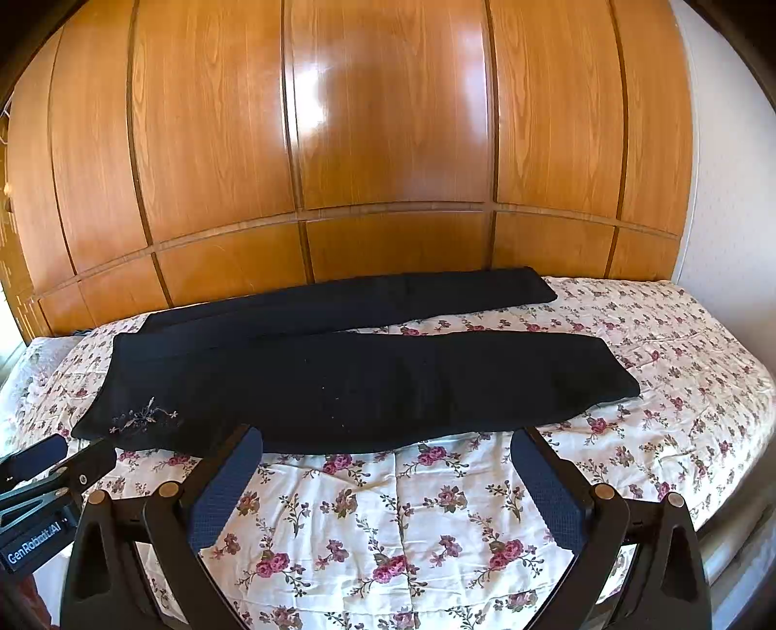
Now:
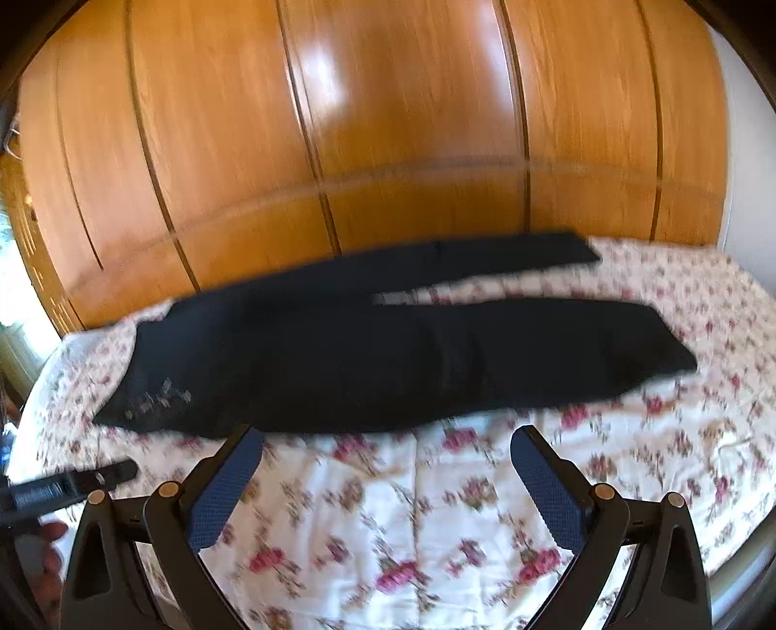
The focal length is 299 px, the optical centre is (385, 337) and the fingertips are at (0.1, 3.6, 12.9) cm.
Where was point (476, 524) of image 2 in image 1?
[451, 523]
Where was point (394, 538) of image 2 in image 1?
[385, 538]
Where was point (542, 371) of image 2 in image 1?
[501, 399]
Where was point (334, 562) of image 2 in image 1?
[335, 561]
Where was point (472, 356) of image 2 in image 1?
[439, 385]
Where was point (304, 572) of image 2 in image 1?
[309, 572]
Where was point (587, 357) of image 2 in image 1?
[539, 386]
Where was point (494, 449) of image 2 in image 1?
[462, 462]
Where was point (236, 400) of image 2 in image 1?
[226, 420]
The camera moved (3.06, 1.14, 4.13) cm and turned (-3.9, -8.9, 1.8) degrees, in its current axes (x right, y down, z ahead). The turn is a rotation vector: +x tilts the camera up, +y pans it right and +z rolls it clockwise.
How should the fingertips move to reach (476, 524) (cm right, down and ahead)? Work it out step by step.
Same point in image 1: (451, 523)
Lens distortion: too large to triangulate
Depth ≈ 16.8 cm
Right of the camera ≈ 6.3 cm
Down from the camera ≈ 12.8 cm
Offset = (right, down, depth) - fingertips = (6.3, 12.8, 16.8) - (0.1, 3.6, 12.9) = (6.2, 9.2, 3.9) cm
If I closed now, would that point be between the fingertips? no
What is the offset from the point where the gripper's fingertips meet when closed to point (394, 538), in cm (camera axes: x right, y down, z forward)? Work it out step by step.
Same point in image 1: (385, 538)
Lens distortion: noticeable, but triangulation still works here
Without the rotation = (385, 538) rotated by (3.9, 8.9, -1.8) degrees = (437, 511)
Parallax in x = 437 - 394 = 43 px
Pixels from centre = 437 - 385 = 52 px
Depth = (focal length × move right - pixels from centre × move ahead) / parallax = (299 × 3.06 - 52 × 4.13) / 43 = (914.94 - 214.76) / 43 = 700.18 / 43 = 16.3 cm
Right of the camera ≈ 0.6 cm
Down from the camera ≈ 13.2 cm
Offset = (right, down, depth) - fingertips = (0.6, 13.2, 16.3) - (0.1, 3.6, 12.9) = (0.5, 9.6, 3.4) cm
If I closed now, would that point be between the fingertips? no
